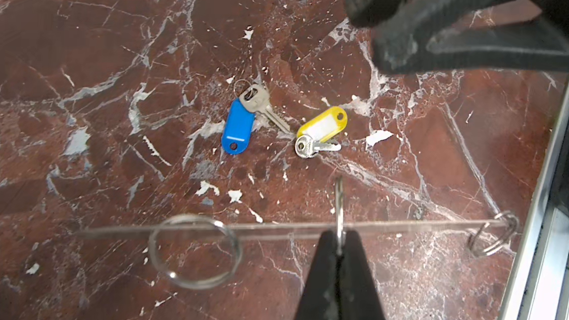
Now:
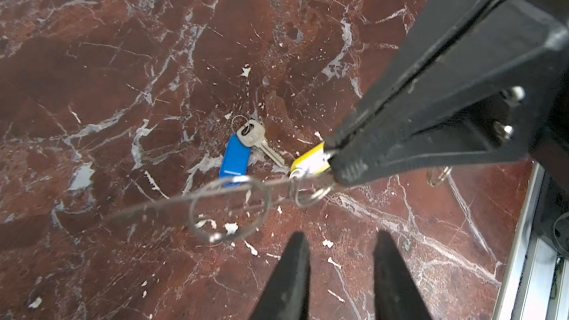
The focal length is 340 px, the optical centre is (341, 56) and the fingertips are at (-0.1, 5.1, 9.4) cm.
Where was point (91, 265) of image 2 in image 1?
[89, 232]
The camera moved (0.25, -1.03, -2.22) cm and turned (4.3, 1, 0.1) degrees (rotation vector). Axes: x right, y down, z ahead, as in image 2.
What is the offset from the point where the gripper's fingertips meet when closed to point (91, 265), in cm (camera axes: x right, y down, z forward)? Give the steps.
In image 1: (89, 232)
Lens distortion: small
Corrected for the turn = (89, 232) rotated by (-4.3, -1, -0.1) degrees = (69, 269)
Parallax in x = 69 - 91 = -22 px
Pixels from centre = 69 - 341 = -272 px
Depth = (focal length * move right - pixels from centre * move ahead) / parallax = (340 * 0.25 - (-272) * (-2.22)) / (-22) = (85 - 603.84) / (-22) = -518.84 / (-22) = 23.6 cm
Right of the camera ~ -17.4 cm
Down from the camera ~ 13.6 cm
From the fingertips = (right, down, depth) - fingertips = (-17.4, 13.6, 23.6) - (-0.1, 5.1, 9.4) = (-17.3, 8.5, 14.2) cm
Between the fingers? no
